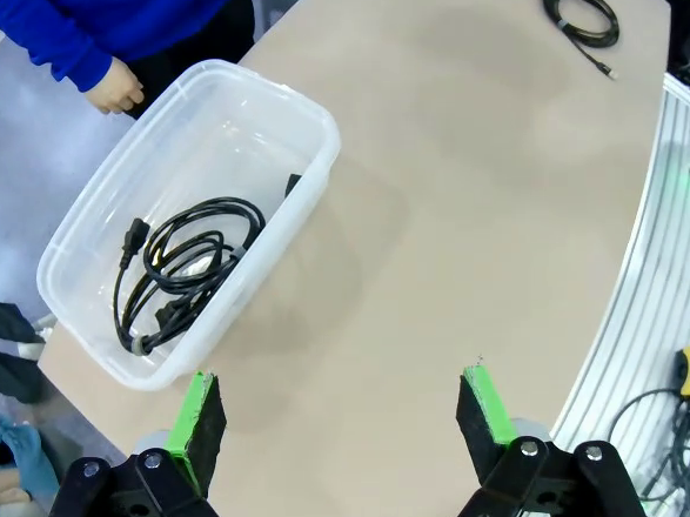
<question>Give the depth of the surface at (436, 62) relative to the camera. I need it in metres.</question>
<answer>Close to 0.556 m.</answer>
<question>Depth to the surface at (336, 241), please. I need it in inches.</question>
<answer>Looks like 19.3 in.</answer>
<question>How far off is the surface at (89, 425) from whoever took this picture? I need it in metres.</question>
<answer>About 1.292 m.</answer>
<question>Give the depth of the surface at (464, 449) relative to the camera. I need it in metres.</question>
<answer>Somewhere near 0.419 m.</answer>
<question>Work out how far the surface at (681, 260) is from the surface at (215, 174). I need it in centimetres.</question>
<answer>The distance is about 78.5 cm.</answer>
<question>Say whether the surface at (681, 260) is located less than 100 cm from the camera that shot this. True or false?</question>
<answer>true</answer>
